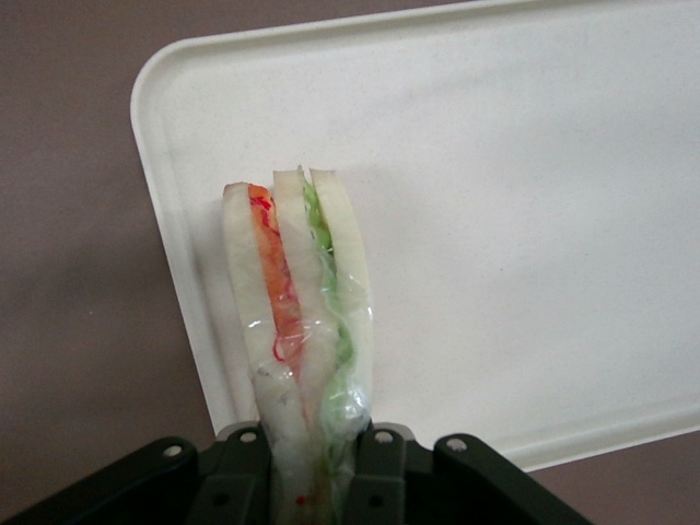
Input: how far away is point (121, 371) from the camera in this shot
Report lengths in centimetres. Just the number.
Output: 22.9
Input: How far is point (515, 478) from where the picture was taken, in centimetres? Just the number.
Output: 9.9
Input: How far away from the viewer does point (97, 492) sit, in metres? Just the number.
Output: 0.094
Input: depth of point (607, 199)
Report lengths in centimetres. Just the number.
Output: 24.3
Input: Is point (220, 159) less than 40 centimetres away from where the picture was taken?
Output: yes
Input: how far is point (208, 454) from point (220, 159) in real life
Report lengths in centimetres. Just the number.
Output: 14.7
